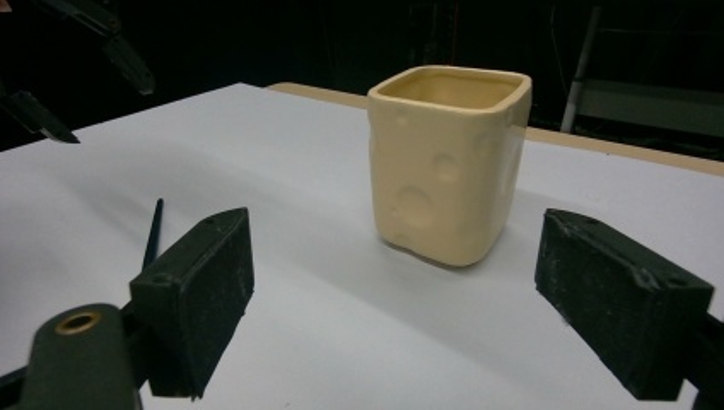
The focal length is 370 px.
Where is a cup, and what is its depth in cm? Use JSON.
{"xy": [448, 111], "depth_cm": 18.8}
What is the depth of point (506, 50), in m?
1.808
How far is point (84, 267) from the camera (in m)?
0.271
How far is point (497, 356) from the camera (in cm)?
19.4
